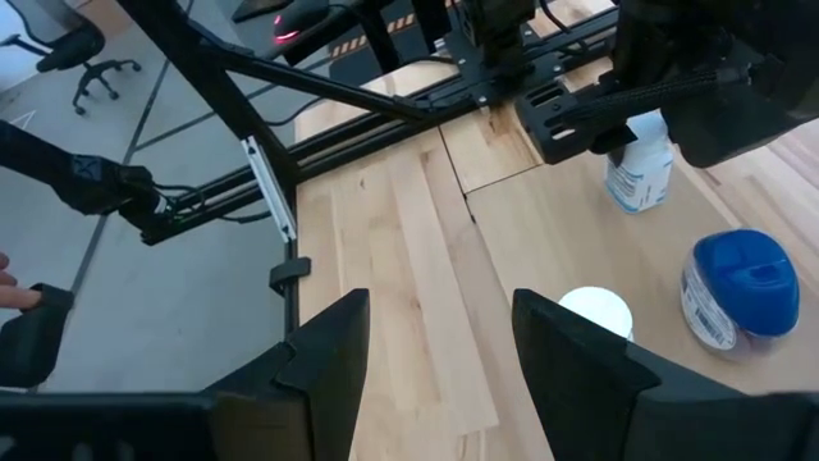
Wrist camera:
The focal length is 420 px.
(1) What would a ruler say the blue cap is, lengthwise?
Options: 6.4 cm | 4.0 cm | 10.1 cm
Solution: 6.4 cm
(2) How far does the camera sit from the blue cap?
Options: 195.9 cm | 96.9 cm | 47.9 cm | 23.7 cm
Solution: 23.7 cm
